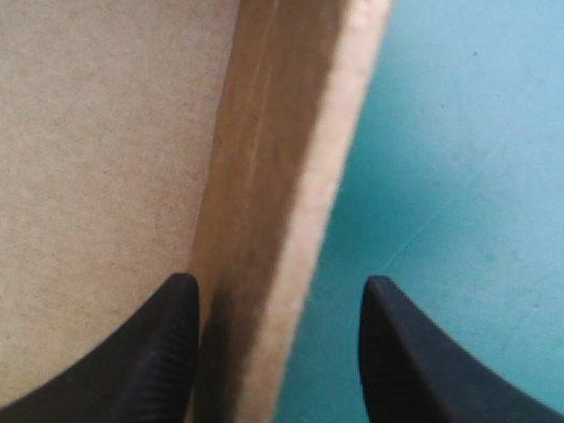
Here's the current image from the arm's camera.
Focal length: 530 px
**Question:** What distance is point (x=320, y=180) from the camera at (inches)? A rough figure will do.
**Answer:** The depth is 3 inches.

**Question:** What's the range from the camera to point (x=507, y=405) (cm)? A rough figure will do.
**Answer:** It's roughly 8 centimeters from the lens.

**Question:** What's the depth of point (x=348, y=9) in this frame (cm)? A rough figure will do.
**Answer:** That's 8 centimeters.

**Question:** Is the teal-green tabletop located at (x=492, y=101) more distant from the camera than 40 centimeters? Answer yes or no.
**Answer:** no

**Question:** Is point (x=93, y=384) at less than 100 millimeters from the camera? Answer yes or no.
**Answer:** yes

